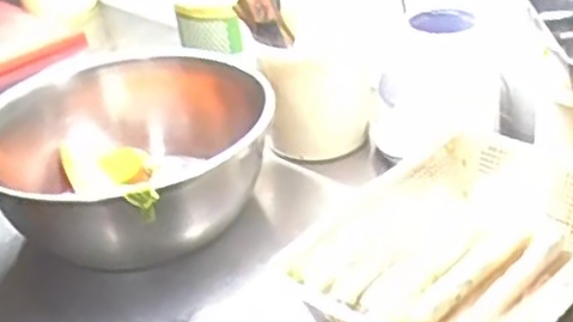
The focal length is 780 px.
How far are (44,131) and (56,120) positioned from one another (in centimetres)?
2.1

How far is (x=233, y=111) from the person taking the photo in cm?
110.3

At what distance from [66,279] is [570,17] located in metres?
0.67

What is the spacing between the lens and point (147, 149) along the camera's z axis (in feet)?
3.79

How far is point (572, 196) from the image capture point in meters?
0.83

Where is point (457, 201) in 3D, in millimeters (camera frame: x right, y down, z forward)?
(211, 50, 950)

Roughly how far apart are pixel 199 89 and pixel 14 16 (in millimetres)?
780

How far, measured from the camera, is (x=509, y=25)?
3.172 feet

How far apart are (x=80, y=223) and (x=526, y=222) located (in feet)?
1.71

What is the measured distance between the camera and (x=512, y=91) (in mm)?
1076

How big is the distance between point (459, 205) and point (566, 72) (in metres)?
0.24

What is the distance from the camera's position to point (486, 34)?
1004 millimetres

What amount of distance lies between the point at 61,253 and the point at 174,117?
263 millimetres

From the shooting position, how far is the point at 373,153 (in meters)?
1.14

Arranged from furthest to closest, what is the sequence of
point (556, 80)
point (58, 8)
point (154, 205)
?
1. point (58, 8)
2. point (154, 205)
3. point (556, 80)

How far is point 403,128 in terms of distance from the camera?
1.30 meters

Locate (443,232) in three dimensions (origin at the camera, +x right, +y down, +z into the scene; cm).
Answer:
(19.7, 9.0, 96.7)

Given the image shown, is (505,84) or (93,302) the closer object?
(93,302)

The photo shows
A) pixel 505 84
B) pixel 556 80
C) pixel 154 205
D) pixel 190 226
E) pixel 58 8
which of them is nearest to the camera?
pixel 556 80

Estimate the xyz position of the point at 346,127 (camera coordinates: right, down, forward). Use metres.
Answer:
(0.112, -0.062, 1.460)

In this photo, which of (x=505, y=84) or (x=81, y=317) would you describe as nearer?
(x=81, y=317)

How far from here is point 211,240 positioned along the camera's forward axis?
3.277ft
